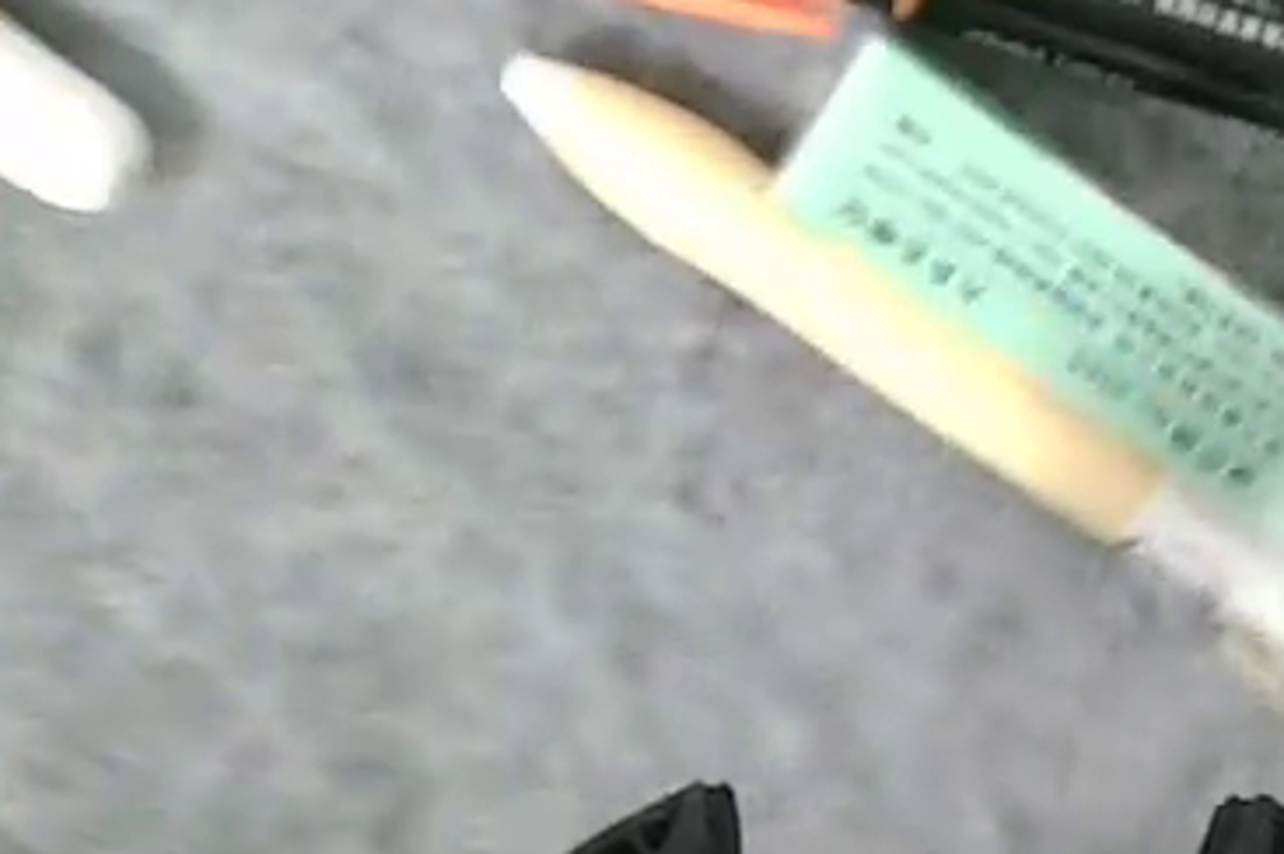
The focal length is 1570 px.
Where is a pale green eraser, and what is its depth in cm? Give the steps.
Pixel: (900, 169)
Opposite edges: (1045, 383), (1153, 227)
Size in the image = √((1153 − 1045)² + (383 − 227)²) = 190 px
Real size ≈ 1.6 cm
Distance = focal length × real size / size in the image = 1570 × 1.6 / 190 = 13.2 cm
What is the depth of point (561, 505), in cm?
16.3
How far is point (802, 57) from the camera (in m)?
0.145
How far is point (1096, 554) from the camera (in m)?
0.164
